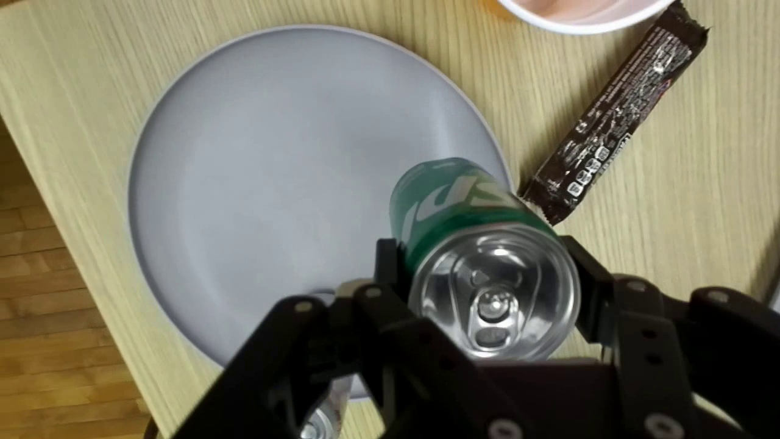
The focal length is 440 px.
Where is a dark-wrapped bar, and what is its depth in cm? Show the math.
Location: (616, 115)
Edge pixels: (597, 97), (636, 129)
Apparent size = sqrt((636 - 597)^2 + (129 - 97)^2) = 50 px
Actual size ≈ 3.0 cm
Depth = focal length * actual size / apparent size = 440 * 3.0 / 50 = 26.4 cm
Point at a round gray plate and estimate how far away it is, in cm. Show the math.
Location: (292, 153)
Edge pixels: (140, 262), (437, 69)
Apparent size = sqrt((437 - 140)^2 + (262 - 69)^2) = 354 px
Actual size ≈ 24.4 cm
Depth = focal length * actual size / apparent size = 440 * 24.4 / 354 = 30.3 cm
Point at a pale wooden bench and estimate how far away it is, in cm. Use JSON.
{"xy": [719, 182], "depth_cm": 29.0}
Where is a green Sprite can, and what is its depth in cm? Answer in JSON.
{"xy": [484, 261], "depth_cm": 14.0}
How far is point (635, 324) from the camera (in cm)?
9.7
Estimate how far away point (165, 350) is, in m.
0.354
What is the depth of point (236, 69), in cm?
28.1
